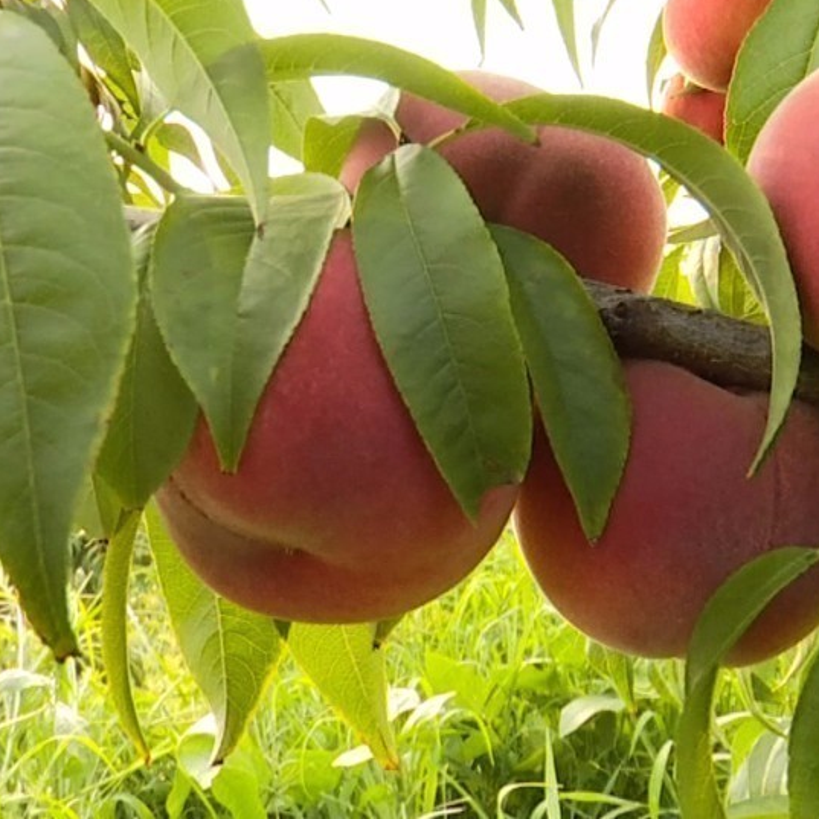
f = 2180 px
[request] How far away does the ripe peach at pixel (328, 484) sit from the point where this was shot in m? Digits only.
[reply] 0.461
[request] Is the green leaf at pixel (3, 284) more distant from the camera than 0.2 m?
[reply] Yes
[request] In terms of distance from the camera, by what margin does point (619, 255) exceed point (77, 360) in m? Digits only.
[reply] 0.211
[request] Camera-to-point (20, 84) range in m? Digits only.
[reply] 0.359
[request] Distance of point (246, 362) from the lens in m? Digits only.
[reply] 0.426
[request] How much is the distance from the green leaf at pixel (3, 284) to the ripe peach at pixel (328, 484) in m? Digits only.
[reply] 0.134
